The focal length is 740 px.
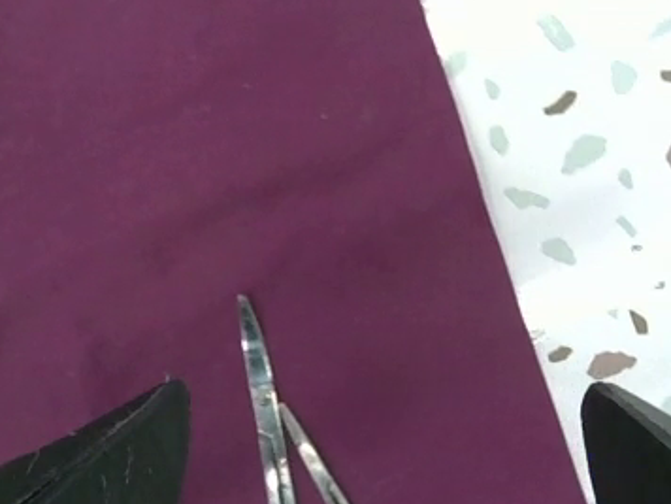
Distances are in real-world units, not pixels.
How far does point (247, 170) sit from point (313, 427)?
11.4 cm

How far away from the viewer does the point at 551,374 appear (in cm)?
31.4

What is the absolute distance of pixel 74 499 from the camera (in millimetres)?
97

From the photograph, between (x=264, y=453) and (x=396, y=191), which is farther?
(x=264, y=453)

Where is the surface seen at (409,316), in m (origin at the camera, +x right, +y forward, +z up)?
(0.032, 0.315, -0.028)

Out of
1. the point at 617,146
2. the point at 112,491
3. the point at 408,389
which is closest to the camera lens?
the point at 112,491

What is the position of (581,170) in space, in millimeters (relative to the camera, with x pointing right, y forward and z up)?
(101, 302, 33)

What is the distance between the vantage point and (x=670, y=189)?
30.0 centimetres

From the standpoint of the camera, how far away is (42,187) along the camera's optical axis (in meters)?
0.322

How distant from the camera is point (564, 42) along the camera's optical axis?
0.296 meters

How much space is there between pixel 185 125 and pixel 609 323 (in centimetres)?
19.6

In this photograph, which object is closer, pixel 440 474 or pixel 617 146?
pixel 617 146

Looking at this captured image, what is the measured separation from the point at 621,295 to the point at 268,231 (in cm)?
15.2

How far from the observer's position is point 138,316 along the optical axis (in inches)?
12.84

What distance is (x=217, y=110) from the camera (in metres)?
0.311

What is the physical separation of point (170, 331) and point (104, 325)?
29 millimetres

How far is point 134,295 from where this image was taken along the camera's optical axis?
12.79 inches

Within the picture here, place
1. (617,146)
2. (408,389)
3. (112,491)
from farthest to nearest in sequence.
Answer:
(408,389) > (617,146) > (112,491)

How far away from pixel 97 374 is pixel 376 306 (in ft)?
0.417

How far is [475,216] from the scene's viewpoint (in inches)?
12.10

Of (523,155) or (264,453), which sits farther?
(264,453)

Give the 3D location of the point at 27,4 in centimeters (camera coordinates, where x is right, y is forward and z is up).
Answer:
(-12.2, 31.2, 9.8)

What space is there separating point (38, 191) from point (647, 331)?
26.5 centimetres
